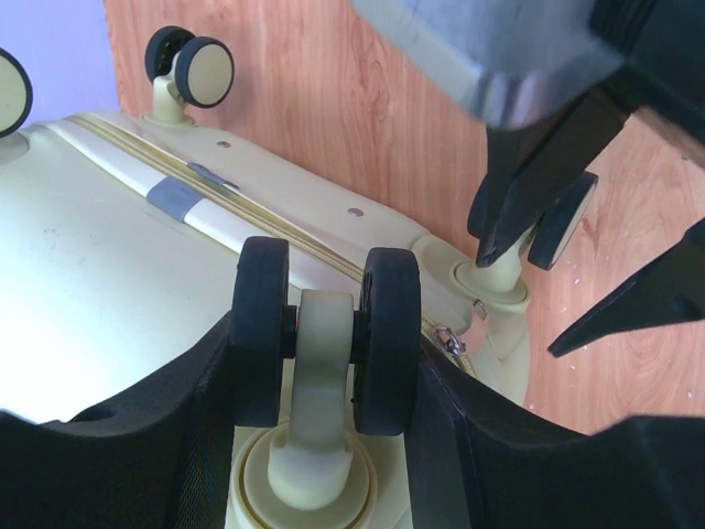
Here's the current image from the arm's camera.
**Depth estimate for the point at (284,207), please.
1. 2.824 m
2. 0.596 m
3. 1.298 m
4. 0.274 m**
4

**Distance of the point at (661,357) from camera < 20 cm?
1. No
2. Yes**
1

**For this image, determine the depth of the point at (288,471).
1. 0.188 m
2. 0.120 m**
2

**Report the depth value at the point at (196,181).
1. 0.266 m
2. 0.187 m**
1

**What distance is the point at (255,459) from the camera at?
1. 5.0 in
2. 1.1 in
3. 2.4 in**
1

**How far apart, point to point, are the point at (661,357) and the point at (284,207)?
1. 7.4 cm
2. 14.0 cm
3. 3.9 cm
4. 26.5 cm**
4

